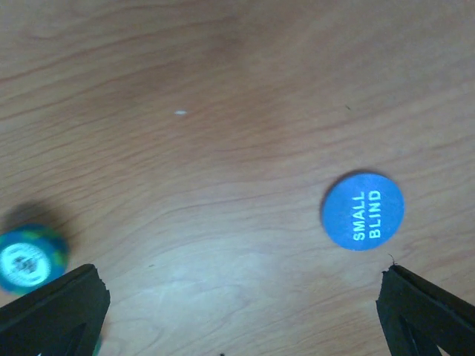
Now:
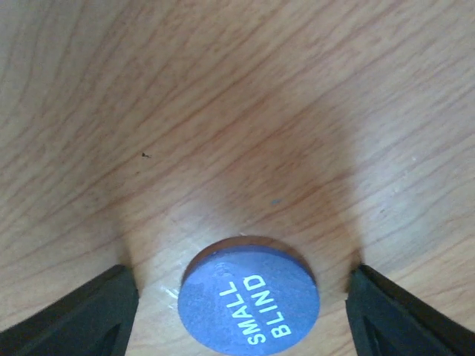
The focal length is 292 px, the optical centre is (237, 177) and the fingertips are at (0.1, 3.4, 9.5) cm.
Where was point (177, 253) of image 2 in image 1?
[336, 168]
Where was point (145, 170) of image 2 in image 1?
[344, 115]
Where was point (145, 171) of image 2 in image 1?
[343, 116]
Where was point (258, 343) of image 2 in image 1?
[359, 239]
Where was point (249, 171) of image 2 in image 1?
[394, 131]
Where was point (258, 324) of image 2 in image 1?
[365, 225]
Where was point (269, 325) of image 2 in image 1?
[370, 228]
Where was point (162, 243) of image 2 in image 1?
[330, 160]
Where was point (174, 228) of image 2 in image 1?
[340, 153]
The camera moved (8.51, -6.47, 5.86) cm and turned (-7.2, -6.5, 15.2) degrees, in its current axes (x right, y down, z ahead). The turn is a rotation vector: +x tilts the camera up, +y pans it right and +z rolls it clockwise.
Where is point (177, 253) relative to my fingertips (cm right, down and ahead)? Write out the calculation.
Same point in image 1: (336, 168)
Lens distortion: small
Corrected for the turn = (336, 168) rotated by (7.2, 6.5, -15.2) degrees = (365, 98)
Parallax in x = 365 - 177 = 188 px
Pixels from centre = 365 - 237 = 128 px
Depth = (focal length * move right - pixels from centre * move ahead) / parallax = (292 * 8.51 - 128 * 5.86) / 188 = (2484.92 - 750.08) / 188 = 1734.84 / 188 = 9.2 cm
Right of the camera = (x - centre x) * depth / focal length = (177 - 237) * 9.2 / 292 = -1.9 cm
Down from the camera = (y - centre y) * depth / focal length = (253 - 177) * 9.2 / 292 = 2.4 cm
Offset = (right, down, depth) - fingertips = (-1.9, 2.4, 9.2) - (0.1, 3.4, 9.5) = (-2.0, -1.0, -0.3) cm
Would closing now pinch that exact spot? maybe
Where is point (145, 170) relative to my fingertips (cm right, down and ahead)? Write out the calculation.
Same point in image 1: (344, 115)
Lens distortion: small
Corrected for the turn = (344, 115) rotated by (7.2, 6.5, -15.2) degrees = (361, 38)
Parallax in x = 361 - 145 = 216 px
Pixels from centre = 361 - 237 = 124 px
Depth = (focal length * move right - pixels from centre * move ahead) / parallax = (292 * 8.51 - 124 * 5.86) / 216 = (2484.92 - 726.64) / 216 = 1758.28 / 216 = 8.1 cm
Right of the camera = (x - centre x) * depth / focal length = (145 - 237) * 8.1 / 292 = -2.6 cm
Down from the camera = (y - centre y) * depth / focal length = (170 - 177) * 8.1 / 292 = -0.2 cm
Offset = (right, down, depth) - fingertips = (-2.6, -0.2, 8.1) - (0.1, 3.4, 9.5) = (-2.7, -3.6, -1.4) cm
Would closing now pinch that exact spot? no
